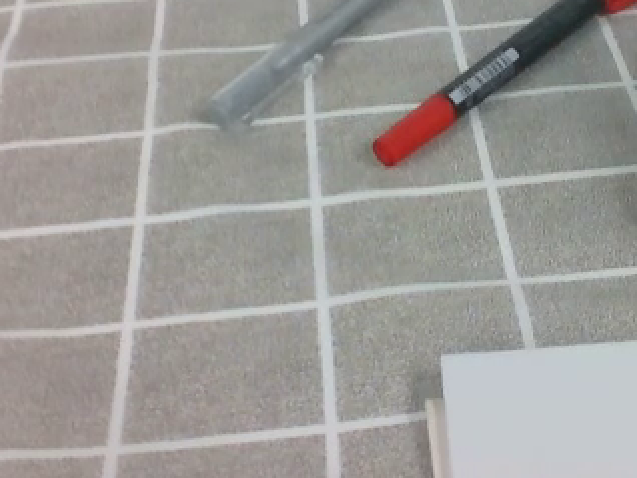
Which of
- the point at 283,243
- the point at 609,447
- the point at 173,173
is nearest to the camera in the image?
the point at 609,447

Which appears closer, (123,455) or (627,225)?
(123,455)

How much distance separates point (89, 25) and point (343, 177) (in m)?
0.12

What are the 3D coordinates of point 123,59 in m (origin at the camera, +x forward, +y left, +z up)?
(0.392, 0.062, 0.058)

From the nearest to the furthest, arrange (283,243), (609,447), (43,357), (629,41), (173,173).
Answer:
(609,447) → (43,357) → (283,243) → (173,173) → (629,41)

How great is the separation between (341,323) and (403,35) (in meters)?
0.13

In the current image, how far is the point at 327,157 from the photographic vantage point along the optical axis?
346mm

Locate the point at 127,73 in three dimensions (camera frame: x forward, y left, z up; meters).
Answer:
(0.386, 0.060, 0.053)

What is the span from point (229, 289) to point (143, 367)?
0.101ft

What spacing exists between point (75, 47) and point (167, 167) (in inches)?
2.93

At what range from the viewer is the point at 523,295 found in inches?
11.75

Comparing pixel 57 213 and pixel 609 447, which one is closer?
pixel 609 447

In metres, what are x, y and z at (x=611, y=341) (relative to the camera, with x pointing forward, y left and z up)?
(0.285, -0.069, -0.024)

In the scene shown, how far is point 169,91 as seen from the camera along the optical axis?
37.7cm

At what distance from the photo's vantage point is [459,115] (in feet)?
1.14

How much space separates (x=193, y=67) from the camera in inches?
15.15

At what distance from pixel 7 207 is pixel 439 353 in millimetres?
133

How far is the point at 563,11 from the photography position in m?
0.37

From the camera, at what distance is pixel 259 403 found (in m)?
0.28

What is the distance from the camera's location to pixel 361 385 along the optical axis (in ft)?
0.93

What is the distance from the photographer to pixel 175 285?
31.5 cm

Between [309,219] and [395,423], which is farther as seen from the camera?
[309,219]

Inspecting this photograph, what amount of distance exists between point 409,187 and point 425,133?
0.02m
